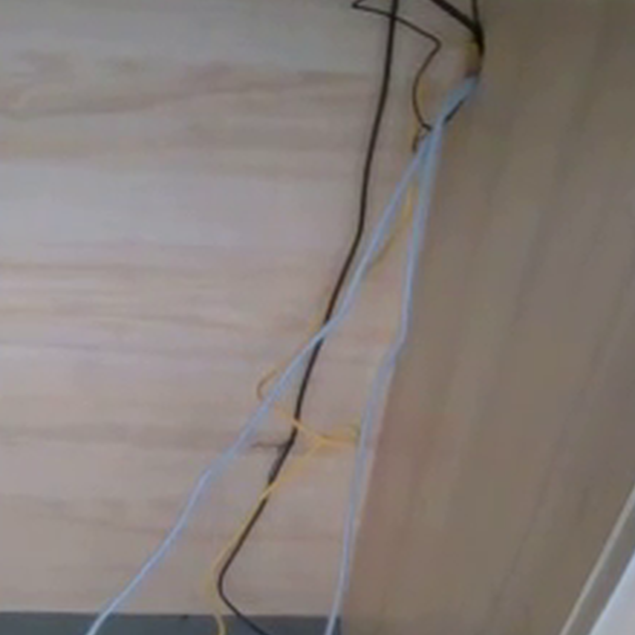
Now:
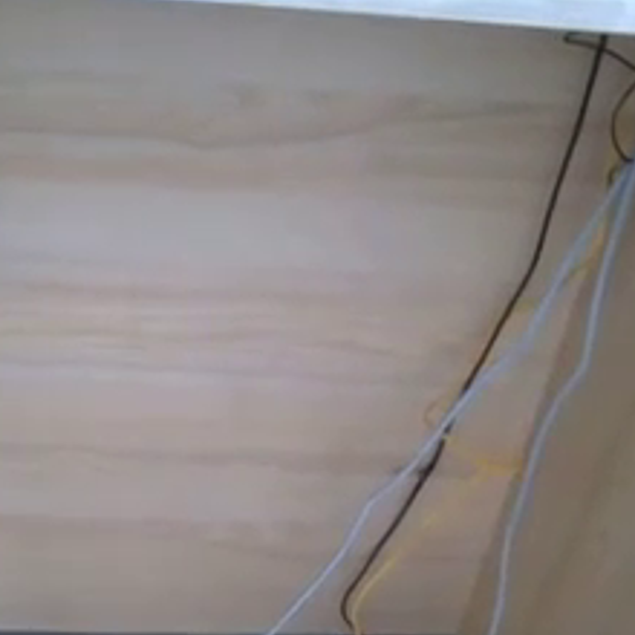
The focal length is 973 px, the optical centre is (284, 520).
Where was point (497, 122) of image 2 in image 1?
[303, 91]
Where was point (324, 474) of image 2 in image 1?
[183, 450]
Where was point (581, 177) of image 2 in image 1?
[390, 146]
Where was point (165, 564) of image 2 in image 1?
[38, 540]
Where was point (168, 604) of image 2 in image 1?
[48, 582]
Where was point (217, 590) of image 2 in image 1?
[94, 567]
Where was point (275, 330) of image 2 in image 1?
[112, 303]
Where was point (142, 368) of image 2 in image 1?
out of view
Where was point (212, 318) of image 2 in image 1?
[47, 291]
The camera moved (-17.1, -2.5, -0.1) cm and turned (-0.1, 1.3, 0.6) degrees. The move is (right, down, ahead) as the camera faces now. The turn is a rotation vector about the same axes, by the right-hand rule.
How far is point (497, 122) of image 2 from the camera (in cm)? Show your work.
Match in image 1: (303, 91)
Lens distortion: small
Without the rotation = (303, 91) rotated by (0.1, -1.3, -0.6) degrees = (276, 89)
Shift in x = 276 - 497 = -221 px
Pixels from centre = 276 - 284 = -8 px
Depth = (focal length * move right - pixels from centre * move ahead) / shift = (973 * (-17.1) - (-8) * (-0.1)) / (-221) = (-16638.3 - 0.8) / (-221) = -16639.1 / (-221) = 75.3 cm
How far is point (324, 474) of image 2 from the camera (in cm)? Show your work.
Match in image 1: (183, 450)
Lens distortion: small
Without the rotation = (183, 450) rotated by (0.1, -1.3, -0.6) degrees = (160, 449)
Shift in x = 160 - 324 = -164 px
Pixels from centre = 160 - 284 = -124 px
Depth = (focal length * move right - pixels from centre * move ahead) / shift = (973 * (-17.1) - (-124) * (-0.1)) / (-164) = (-16638.3 - 12.4) / (-164) = -16650.7 / (-164) = 101.5 cm
